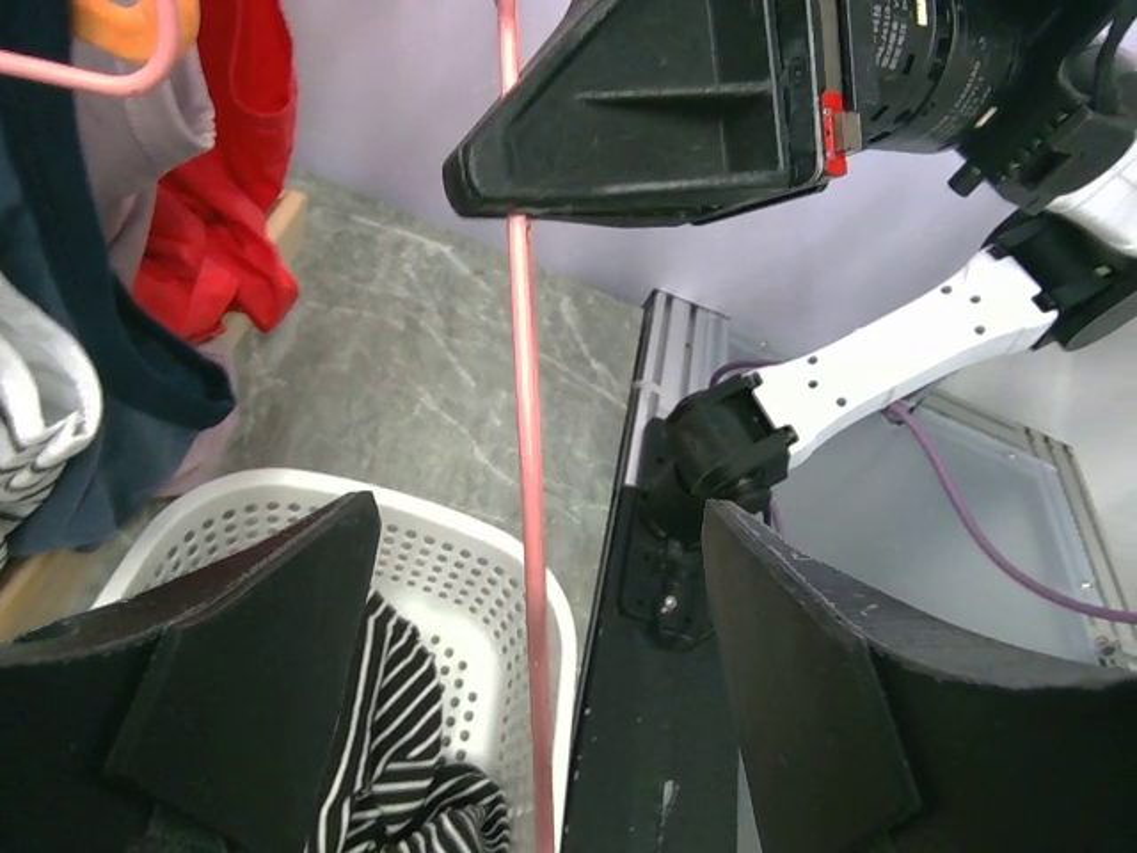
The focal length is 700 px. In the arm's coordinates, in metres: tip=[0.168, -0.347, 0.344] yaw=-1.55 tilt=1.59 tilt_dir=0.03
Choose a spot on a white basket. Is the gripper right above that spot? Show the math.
White basket: pixel (448, 569)
Going straight down, the gripper lands at: (387, 784)
Error right in the image ~ 0.020 m
Error up in the image ~ 0.136 m
Image right, in the arm's axes = (cos(yaw), sin(yaw)) = (cos(-1.55), sin(-1.55)) = (0.021, -1.000)
Image up, in the arm's axes = (-sin(yaw), cos(yaw)) = (1.000, 0.021)
Move = error right * image right + error up * image up = 0.020 * (0.021, -1.000) + 0.136 * (1.000, 0.021) = (0.136, -0.017) m
Goal = tip + move = (0.168, -0.347) + (0.136, -0.017) = (0.304, -0.364) m
Distance to move = sqrt(0.136**2 + (-0.017)**2) = 0.137 m
Lined up (within 0.02 m)? 0.137 >= 0.02, so no
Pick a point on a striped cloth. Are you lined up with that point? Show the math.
Striped cloth: pixel (400, 798)
Going straight down, the gripper lands at: (387, 784)
Error right in the image ~ 0.008 m
Error up in the image ~ -0.004 m
Image right, in the arm's axes = (cos(yaw), sin(yaw)) = (cos(-1.55), sin(-1.55)) = (0.021, -1.000)
Image up, in the arm's axes = (-sin(yaw), cos(yaw)) = (1.000, 0.021)
Move = error right * image right + error up * image up = 0.008 * (0.021, -1.000) + (-0.004) * (1.000, 0.021) = (-0.004, -0.008) m
Goal = tip + move = (0.168, -0.347) + (-0.004, -0.008) = (0.164, -0.355) m
Distance to move = sqrt((-0.004)**2 + (-0.008)**2) = 0.009 m
Lined up (within 0.02 m)? 0.009 < 0.02, so yes
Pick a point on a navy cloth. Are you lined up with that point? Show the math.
Navy cloth: pixel (164, 391)
Going straight down, the gripper lands at: (387, 784)
Error right in the image ~ -0.128 m
Error up in the image ~ 0.113 m
Image right, in the arm's axes = (cos(yaw), sin(yaw)) = (cos(-1.55), sin(-1.55)) = (0.021, -1.000)
Image up, in the arm's axes = (-sin(yaw), cos(yaw)) = (1.000, 0.021)
Move = error right * image right + error up * image up = -0.128 * (0.021, -1.000) + 0.113 * (1.000, 0.021) = (0.110, 0.130) m
Goal = tip + move = (0.168, -0.347) + (0.110, 0.130) = (0.278, -0.217) m
Distance to move = sqrt(0.110**2 + 0.130**2) = 0.170 m
Lined up (within 0.02 m)? 0.170 >= 0.02, so no
